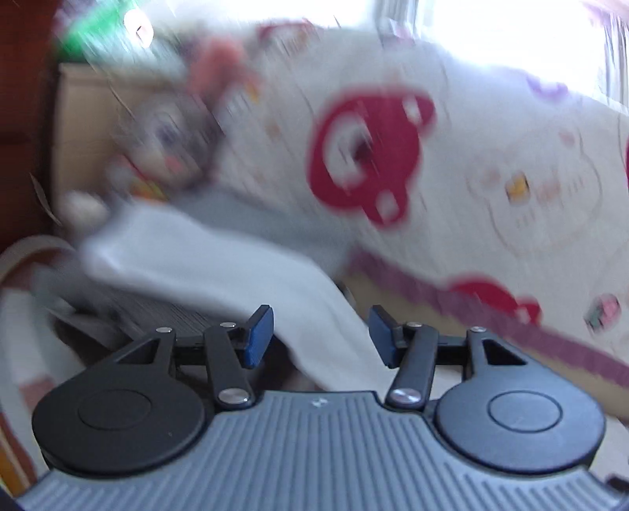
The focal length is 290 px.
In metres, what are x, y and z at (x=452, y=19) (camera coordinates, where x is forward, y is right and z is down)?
(1.407, 0.926, -1.604)

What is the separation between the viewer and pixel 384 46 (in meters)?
0.455

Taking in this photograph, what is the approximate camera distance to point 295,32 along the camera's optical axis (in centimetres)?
53.2

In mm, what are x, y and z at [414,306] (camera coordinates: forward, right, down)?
(493, 167, 99)

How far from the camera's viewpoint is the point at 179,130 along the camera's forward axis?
497 millimetres

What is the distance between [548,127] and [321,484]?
1.752ft

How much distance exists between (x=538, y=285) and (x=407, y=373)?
46.1cm

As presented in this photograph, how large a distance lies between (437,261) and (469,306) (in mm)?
96

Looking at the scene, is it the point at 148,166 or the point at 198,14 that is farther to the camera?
the point at 198,14

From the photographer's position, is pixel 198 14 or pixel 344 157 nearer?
pixel 344 157

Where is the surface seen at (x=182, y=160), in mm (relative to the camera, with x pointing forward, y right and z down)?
(506, -264, -172)

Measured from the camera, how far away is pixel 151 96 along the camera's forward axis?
0.542 metres

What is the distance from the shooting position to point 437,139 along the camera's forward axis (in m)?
0.421

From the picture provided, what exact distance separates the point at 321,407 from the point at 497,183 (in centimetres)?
45.3

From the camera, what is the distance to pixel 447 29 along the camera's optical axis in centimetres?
146.3

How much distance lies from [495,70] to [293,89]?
0.385 metres

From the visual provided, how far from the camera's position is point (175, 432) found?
46 mm

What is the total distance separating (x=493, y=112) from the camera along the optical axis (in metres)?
0.377

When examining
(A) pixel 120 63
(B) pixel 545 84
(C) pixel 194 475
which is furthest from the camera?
(A) pixel 120 63

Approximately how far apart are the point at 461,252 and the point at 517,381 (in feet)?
1.372

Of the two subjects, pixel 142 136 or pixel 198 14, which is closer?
pixel 142 136

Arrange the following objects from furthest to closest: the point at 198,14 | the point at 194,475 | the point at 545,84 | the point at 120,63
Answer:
1. the point at 198,14
2. the point at 120,63
3. the point at 545,84
4. the point at 194,475

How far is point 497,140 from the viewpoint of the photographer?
0.380 m
